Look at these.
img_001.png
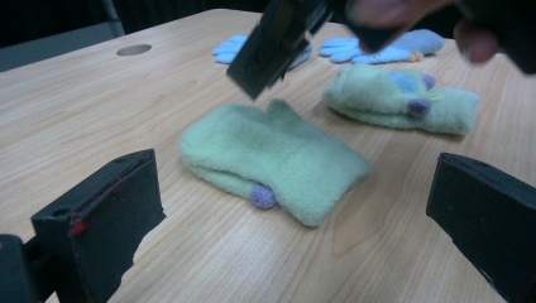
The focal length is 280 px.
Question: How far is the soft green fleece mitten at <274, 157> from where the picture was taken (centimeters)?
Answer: 16.7 cm.

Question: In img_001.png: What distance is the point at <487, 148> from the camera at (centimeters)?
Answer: 19.5 cm.

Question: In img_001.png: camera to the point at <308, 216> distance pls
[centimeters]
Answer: 14.3 cm.

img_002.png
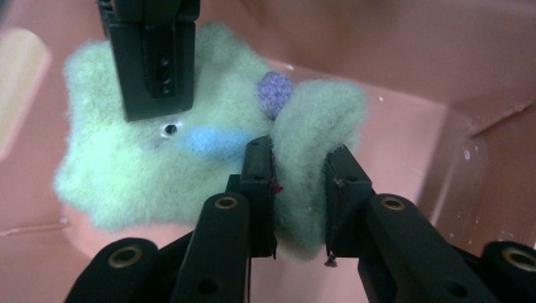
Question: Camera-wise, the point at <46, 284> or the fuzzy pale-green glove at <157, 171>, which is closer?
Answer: The fuzzy pale-green glove at <157, 171>.

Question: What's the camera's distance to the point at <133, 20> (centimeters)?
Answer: 6.8 cm.

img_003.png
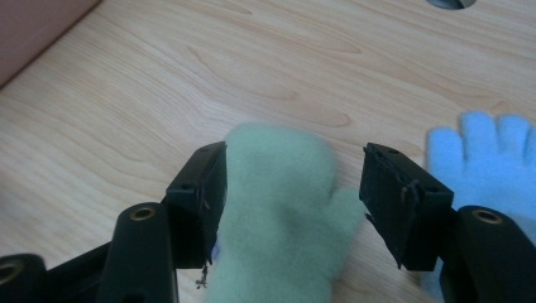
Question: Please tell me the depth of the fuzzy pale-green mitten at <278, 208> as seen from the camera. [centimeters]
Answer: 16.0 cm.

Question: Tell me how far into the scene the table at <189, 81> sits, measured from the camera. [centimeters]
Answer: 20.7 cm.

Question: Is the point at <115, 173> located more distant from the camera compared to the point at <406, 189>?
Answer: Yes.

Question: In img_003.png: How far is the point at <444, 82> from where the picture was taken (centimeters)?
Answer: 20.1 cm.

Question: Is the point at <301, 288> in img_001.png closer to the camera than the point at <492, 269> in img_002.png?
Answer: No.

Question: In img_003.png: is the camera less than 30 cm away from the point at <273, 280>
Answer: Yes.

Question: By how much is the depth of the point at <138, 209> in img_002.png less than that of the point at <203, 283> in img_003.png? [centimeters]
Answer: 6.8 cm.

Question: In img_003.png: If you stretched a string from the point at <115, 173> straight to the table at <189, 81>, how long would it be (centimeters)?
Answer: 8.4 cm.

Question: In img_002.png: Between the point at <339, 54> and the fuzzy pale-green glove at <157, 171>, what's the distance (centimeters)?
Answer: 11.0 cm.

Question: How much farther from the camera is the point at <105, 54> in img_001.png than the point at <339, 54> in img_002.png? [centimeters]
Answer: 25.1 cm.

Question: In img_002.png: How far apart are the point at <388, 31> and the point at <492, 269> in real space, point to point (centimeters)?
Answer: 9.5 cm.

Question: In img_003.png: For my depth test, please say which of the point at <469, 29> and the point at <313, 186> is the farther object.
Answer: The point at <469, 29>.

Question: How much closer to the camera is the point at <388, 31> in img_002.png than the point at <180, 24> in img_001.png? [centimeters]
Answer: 38.9 cm.

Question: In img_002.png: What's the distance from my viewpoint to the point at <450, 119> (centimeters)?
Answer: 14.2 cm.

